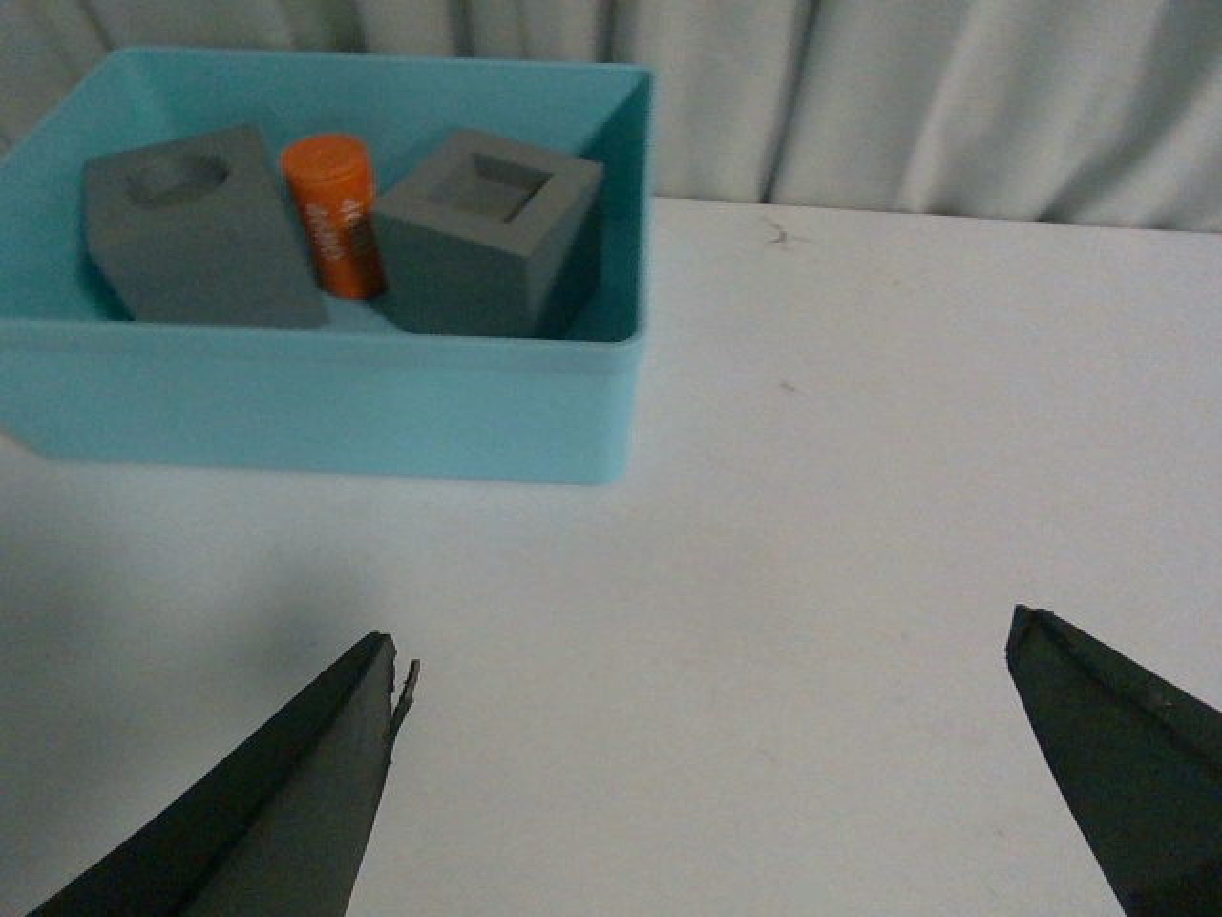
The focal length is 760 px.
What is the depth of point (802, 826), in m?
0.28
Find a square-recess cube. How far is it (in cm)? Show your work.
Position in the image: (489, 230)
Edges: (374, 228), (601, 238)
Apparent span = √((601 − 374)² + (238 − 228)²) = 227 px
Real span ≈ 11.9 cm
Distance = focal length × real span / apparent span = 760 × 11.9 / 227 = 39.8 cm
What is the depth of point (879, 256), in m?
0.50
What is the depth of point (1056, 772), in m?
0.09
